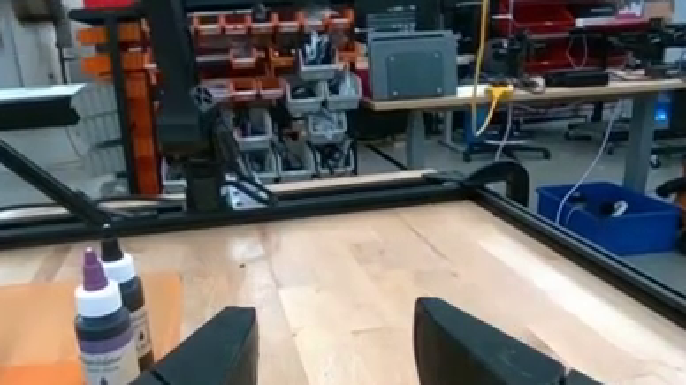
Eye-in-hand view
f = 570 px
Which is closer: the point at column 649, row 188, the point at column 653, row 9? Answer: The point at column 649, row 188
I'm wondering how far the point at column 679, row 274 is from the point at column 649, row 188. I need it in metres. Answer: 0.79 m
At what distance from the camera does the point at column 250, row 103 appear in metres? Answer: 2.21 m
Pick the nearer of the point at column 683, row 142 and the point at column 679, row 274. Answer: The point at column 679, row 274
